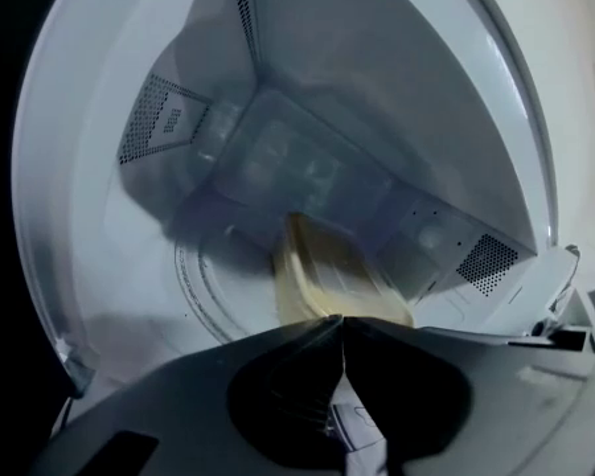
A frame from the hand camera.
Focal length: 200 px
Need to know if the surface at (195,323) is further from the camera than the surface at (436,52). Reply YES or NO. Answer: YES
Tell me the distance from the camera to the surface at (468,220). Answer: Looks like 185 millimeters.
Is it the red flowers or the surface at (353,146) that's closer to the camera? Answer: The camera can't see the red flowers from here.
At which pixel can you see a round turntable, and how far away, in millimetres? Answer: (196,294), 134 millimeters
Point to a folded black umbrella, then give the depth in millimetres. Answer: The camera can't see the folded black umbrella from here.
